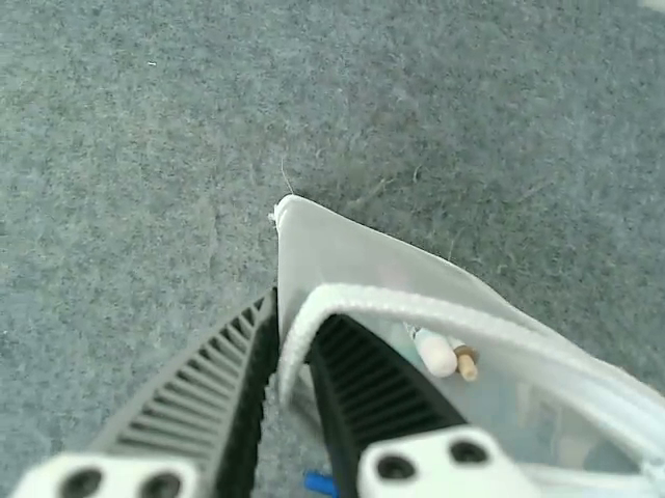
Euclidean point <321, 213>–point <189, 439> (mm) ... 228
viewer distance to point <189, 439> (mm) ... 82
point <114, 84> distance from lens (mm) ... 291
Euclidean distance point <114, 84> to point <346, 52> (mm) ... 149
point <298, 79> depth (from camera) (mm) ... 310
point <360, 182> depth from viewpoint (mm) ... 312
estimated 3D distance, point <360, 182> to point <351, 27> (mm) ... 106
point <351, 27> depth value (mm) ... 318
